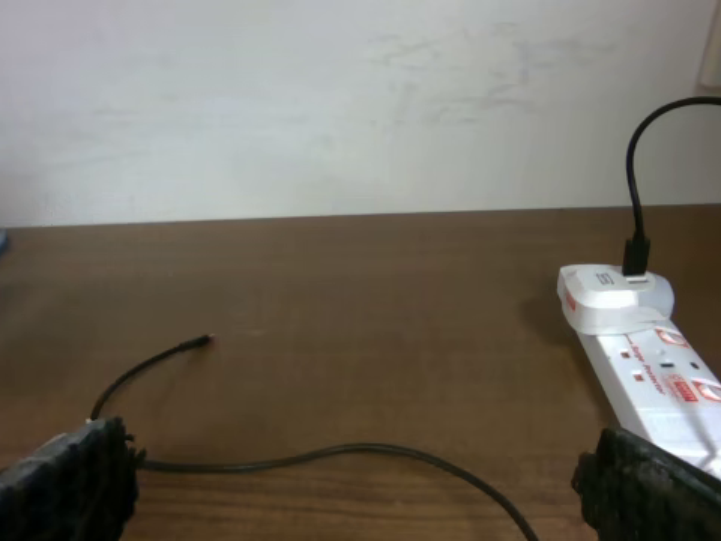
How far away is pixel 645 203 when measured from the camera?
590mm

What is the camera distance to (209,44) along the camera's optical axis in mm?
542

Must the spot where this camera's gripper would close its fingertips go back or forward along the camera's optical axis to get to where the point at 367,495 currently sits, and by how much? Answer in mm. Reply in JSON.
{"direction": "forward", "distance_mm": 182}

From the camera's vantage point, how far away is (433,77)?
1.770ft

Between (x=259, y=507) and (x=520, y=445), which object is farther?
(x=520, y=445)

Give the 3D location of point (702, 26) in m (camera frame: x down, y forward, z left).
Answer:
(-0.250, 0.491, -0.350)

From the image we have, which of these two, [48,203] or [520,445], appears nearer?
[520,445]

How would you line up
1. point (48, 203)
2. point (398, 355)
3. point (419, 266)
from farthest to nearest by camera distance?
point (48, 203)
point (419, 266)
point (398, 355)

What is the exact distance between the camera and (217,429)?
32.8 centimetres

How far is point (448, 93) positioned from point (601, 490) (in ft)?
1.696

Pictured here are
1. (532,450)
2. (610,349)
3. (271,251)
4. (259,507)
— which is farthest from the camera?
(271,251)

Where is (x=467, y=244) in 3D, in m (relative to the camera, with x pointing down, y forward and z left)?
(-0.029, 0.543, -0.120)

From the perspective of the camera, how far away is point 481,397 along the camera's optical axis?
1.108 ft

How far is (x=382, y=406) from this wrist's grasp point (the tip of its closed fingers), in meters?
0.250

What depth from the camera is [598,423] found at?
311mm

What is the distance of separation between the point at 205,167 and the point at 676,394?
1.784 feet

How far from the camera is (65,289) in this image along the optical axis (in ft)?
1.684

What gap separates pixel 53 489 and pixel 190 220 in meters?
0.616

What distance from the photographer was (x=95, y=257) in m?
0.575

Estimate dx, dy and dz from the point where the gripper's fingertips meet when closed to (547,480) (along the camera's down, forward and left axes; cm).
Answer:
(8.6, 18.3, -10.7)

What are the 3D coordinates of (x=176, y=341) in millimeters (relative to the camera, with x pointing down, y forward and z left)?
(61, 417, 157)

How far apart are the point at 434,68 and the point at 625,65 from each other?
203 mm

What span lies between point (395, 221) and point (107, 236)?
1.215 ft

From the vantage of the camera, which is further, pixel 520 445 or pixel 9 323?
pixel 9 323

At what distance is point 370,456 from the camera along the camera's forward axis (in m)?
0.301

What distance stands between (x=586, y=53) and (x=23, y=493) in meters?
0.592

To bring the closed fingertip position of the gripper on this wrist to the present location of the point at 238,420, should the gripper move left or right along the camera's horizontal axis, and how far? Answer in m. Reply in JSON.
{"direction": "left", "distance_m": 0.084}
